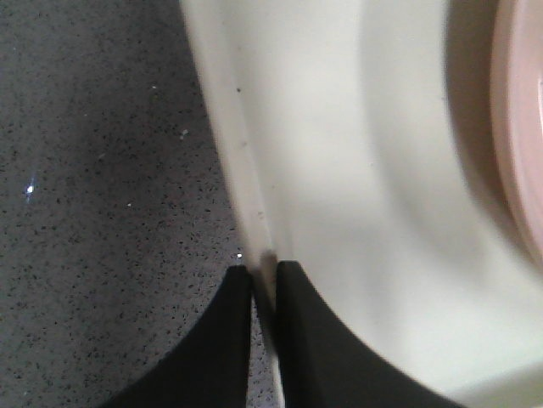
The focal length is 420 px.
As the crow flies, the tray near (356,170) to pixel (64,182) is 7.9 inches.
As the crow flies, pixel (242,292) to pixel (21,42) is 10.2 inches.
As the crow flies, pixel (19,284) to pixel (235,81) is 8.1 inches.
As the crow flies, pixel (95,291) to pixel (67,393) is 2.2 inches.
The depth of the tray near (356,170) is 5.0 inches.
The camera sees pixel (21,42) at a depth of 10.7 inches.
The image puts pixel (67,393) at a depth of 9.5 inches.
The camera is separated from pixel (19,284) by 9.8 inches.
